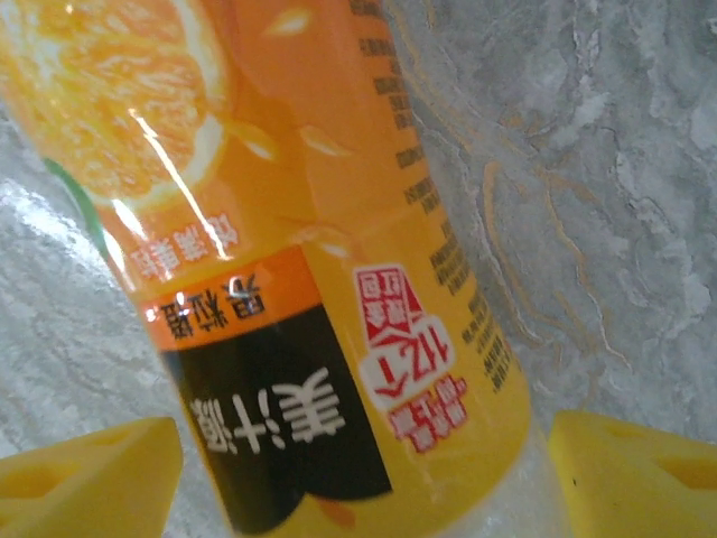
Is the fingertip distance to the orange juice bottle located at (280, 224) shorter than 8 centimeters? Yes.
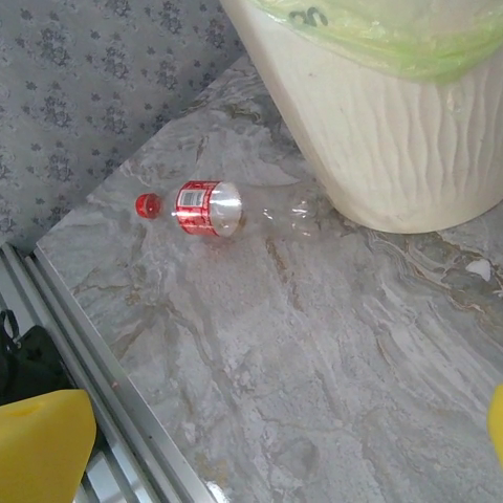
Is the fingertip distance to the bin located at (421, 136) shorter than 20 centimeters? No.
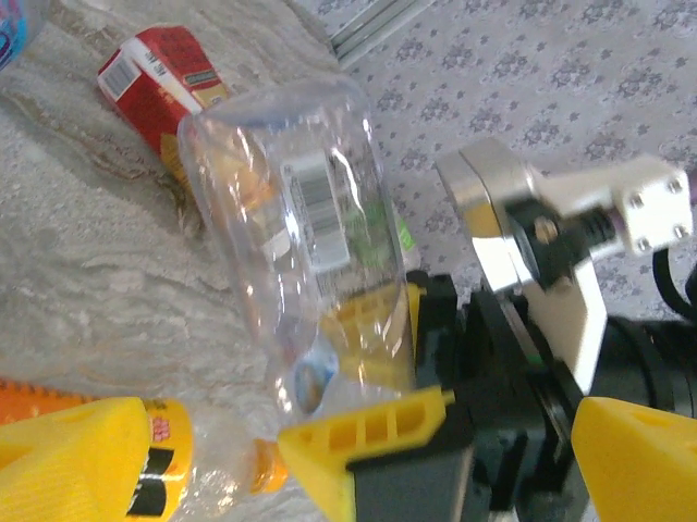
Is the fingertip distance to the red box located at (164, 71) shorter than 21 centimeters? No.
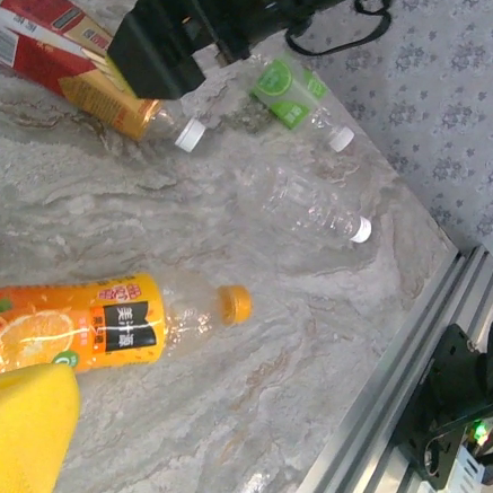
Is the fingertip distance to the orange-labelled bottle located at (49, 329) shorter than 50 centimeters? Yes.
